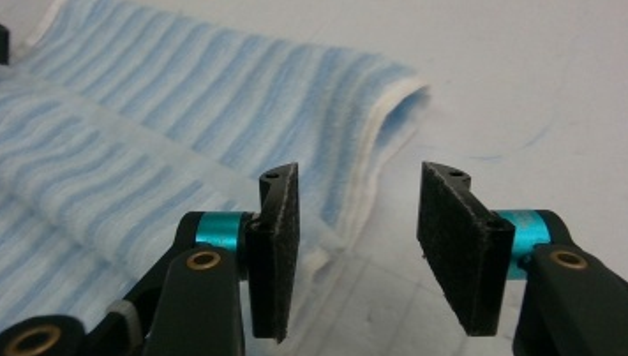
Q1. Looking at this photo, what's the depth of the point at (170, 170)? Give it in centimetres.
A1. 17.4

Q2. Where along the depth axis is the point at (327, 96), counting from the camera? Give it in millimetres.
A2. 179

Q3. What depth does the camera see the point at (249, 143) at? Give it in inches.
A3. 6.9

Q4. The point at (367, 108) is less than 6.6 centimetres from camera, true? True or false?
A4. false

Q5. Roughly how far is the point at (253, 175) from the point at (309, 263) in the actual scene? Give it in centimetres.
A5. 4.7

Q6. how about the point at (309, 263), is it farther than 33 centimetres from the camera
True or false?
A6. false

